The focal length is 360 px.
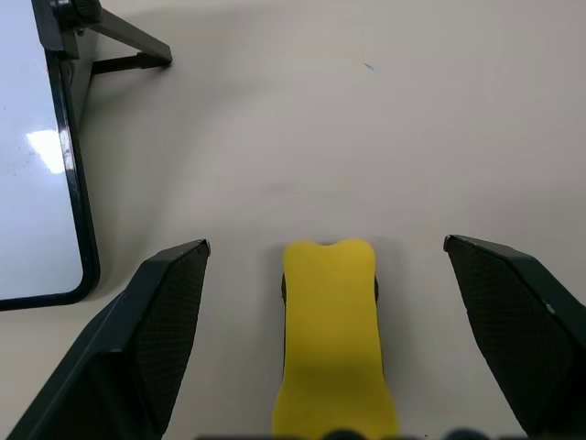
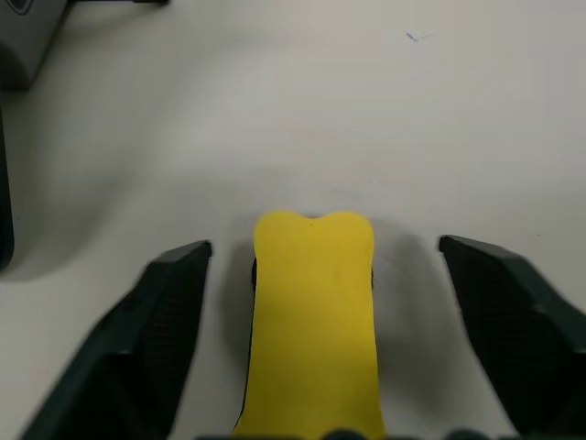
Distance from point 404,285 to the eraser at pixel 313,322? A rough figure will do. 4cm
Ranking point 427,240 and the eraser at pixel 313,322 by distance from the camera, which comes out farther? point 427,240
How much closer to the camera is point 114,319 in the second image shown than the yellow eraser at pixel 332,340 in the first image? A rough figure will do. 6cm
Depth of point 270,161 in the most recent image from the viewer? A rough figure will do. 13cm
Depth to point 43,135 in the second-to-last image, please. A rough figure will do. 13cm
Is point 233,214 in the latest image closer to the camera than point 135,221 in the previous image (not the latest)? yes
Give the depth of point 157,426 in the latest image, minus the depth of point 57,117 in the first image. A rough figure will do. -6cm
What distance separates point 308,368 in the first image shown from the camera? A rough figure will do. 12cm
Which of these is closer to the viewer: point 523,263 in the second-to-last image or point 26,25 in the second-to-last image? point 523,263 in the second-to-last image
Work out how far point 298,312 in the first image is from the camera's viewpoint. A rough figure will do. 12cm
